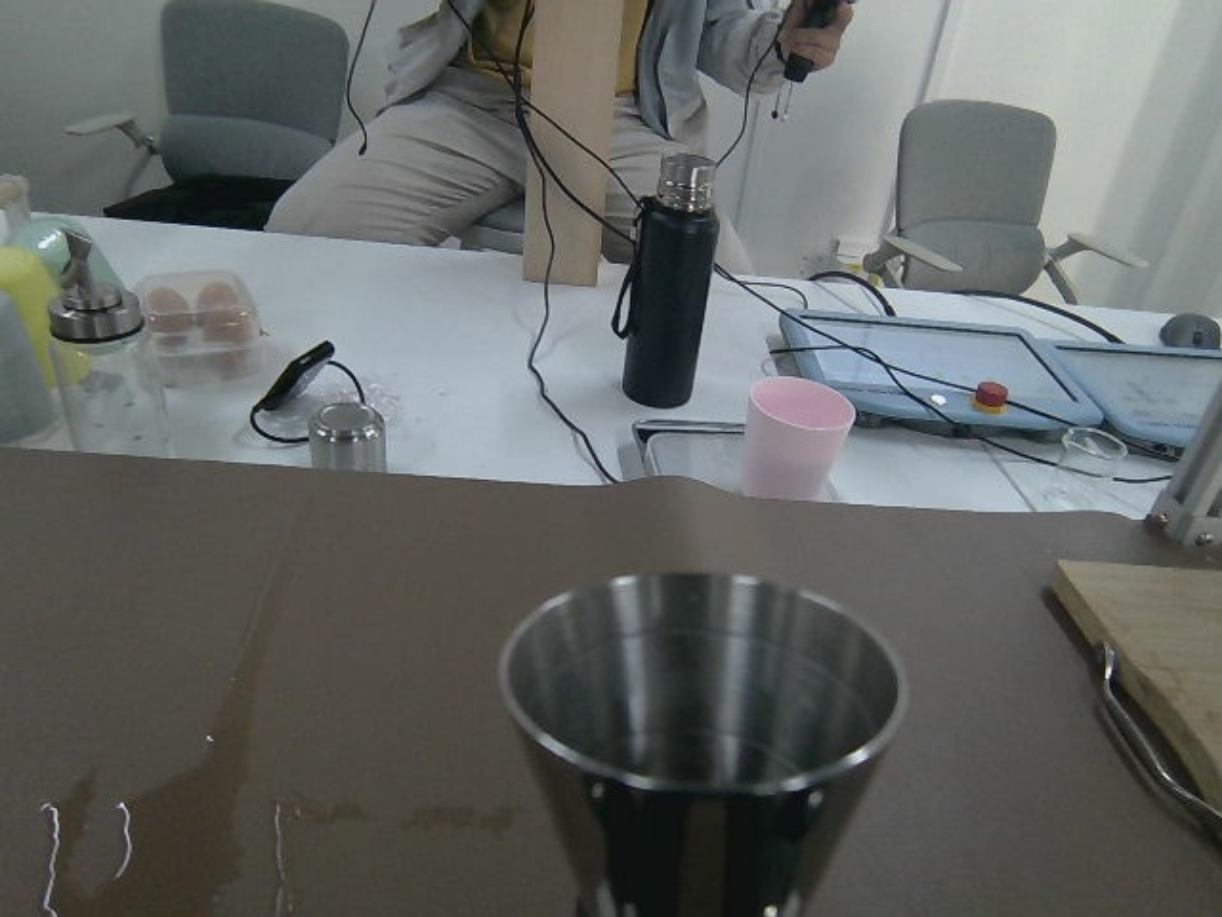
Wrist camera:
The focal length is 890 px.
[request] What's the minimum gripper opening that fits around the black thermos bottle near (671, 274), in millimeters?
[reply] 74 mm.
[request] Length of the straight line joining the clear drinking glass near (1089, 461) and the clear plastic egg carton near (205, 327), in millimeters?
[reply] 802 mm.
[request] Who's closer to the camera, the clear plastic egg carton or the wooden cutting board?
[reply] The wooden cutting board.
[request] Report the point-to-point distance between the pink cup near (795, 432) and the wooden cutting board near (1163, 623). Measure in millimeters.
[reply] 241 mm.
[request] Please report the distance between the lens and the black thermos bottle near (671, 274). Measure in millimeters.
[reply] 794 mm.
